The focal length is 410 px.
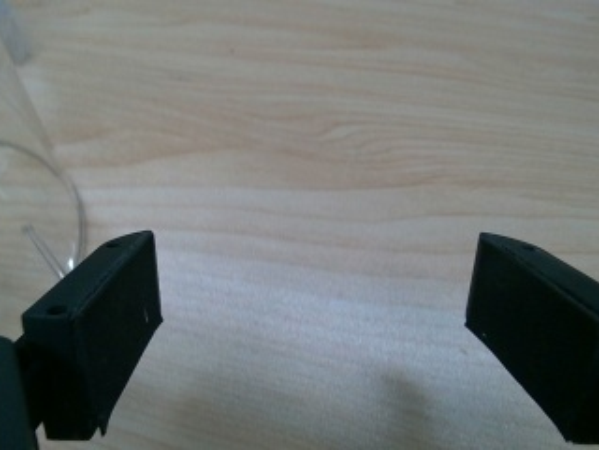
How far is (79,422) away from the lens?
6.5 centimetres

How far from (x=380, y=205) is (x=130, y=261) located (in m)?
0.103

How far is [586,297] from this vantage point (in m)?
0.070

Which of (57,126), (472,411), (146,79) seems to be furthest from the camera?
(146,79)

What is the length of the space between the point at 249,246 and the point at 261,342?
35mm

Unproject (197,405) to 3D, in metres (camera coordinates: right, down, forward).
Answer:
(-0.029, 0.051, 0.113)

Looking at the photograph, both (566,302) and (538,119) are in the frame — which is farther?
(538,119)

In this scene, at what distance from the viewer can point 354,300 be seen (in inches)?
5.29

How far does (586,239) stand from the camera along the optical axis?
0.153m

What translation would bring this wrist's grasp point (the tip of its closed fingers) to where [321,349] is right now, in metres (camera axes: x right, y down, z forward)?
(0.004, 0.031, 0.012)

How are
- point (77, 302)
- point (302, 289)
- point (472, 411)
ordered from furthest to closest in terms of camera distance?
point (302, 289) → point (472, 411) → point (77, 302)

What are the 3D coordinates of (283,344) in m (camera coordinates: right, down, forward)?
(-0.005, 0.037, 0.125)

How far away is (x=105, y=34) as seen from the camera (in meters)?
0.226

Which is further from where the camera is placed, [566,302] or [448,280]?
[448,280]

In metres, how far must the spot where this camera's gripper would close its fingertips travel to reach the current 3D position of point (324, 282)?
0.029

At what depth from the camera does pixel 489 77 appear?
0.210 m

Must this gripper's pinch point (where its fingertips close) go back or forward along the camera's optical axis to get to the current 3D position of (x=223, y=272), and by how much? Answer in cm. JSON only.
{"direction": "forward", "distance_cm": 2.6}

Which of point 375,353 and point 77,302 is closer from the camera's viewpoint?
point 77,302

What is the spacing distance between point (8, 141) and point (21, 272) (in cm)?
7.3

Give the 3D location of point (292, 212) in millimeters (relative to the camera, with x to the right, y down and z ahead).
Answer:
(-3, -5, 155)

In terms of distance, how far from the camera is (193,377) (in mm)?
118

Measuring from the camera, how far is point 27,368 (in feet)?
0.200

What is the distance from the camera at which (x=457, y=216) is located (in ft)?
0.514

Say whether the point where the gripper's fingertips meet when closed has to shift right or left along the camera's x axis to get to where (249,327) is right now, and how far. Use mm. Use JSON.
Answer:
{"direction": "left", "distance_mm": 19}

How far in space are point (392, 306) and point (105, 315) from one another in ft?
0.299

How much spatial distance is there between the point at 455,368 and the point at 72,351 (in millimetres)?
105

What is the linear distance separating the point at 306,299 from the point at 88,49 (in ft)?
0.614
